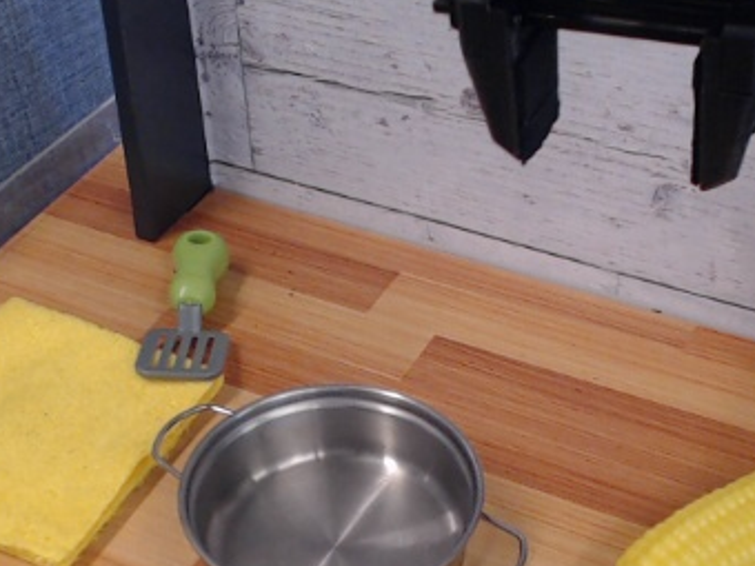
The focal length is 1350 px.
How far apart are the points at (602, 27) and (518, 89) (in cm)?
2.9
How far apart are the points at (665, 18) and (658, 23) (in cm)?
0.2
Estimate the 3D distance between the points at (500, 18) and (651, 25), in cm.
3.7
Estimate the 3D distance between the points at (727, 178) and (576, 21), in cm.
5.5
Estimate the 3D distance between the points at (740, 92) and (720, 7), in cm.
2.0
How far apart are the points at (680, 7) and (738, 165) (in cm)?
4.3
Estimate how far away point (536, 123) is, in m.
0.37
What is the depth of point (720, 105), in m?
0.33
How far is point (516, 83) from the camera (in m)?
0.35
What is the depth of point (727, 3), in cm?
31.9
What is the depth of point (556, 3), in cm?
33.5
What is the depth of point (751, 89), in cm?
31.8
